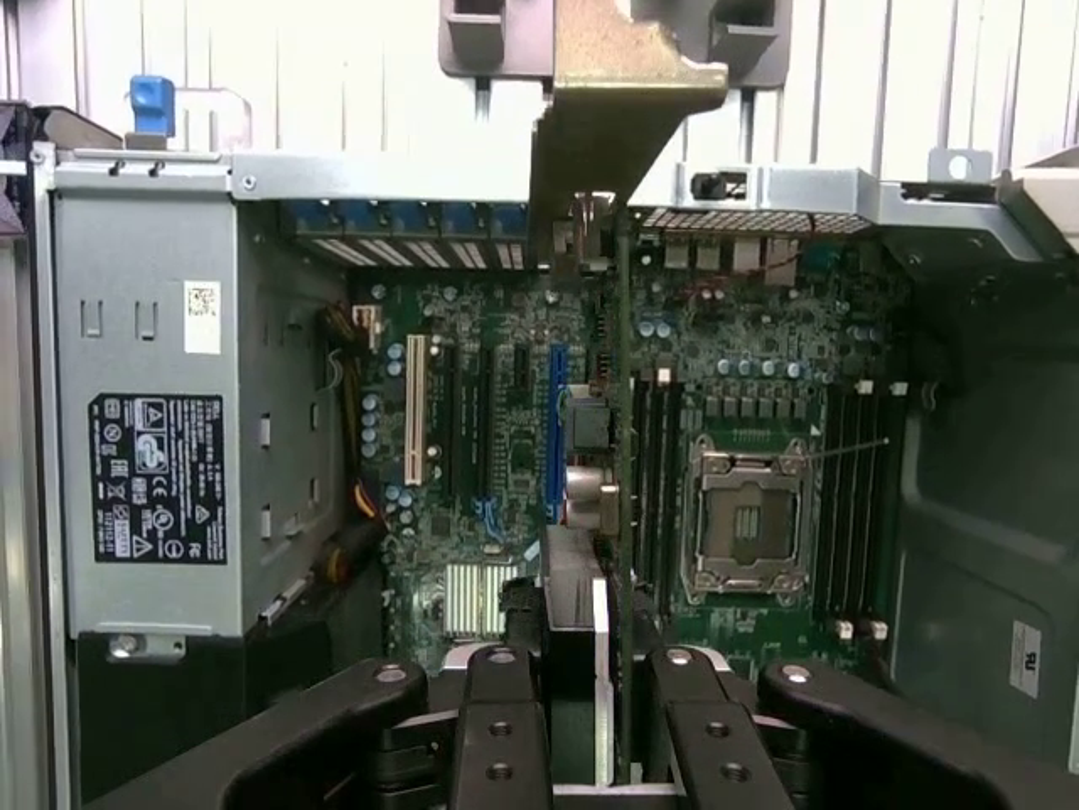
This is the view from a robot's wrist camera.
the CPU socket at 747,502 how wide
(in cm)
7.6 cm
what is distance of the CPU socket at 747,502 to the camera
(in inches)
15.4 in
